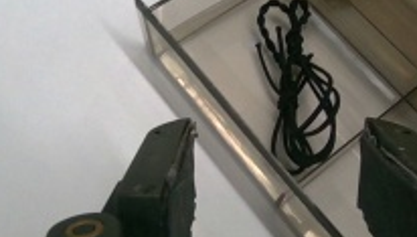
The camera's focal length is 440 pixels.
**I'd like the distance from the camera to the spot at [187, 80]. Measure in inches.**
Estimated at 6.5 in.

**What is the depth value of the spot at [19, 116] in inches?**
I'd say 6.3 in.

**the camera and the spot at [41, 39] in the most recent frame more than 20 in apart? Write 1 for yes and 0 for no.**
0

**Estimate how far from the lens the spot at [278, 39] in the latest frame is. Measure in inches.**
It's about 6.5 in away.

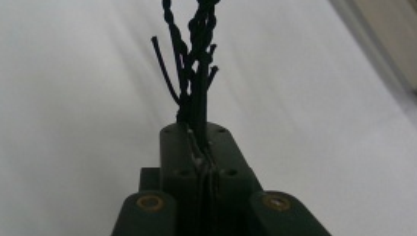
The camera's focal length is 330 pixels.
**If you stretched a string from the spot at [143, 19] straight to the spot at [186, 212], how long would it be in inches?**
About 4.0 in.

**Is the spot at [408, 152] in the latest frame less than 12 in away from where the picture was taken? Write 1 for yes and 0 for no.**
1

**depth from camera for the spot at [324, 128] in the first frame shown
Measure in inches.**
I'd say 6.2 in.

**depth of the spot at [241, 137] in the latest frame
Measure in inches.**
6.0 in, roughly.

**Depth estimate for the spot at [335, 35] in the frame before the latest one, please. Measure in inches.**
Close to 6.9 in.

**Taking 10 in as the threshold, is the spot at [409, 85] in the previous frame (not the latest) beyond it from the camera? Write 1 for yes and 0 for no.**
0

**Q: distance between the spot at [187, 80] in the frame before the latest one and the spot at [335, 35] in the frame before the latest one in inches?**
roughly 2.5 in

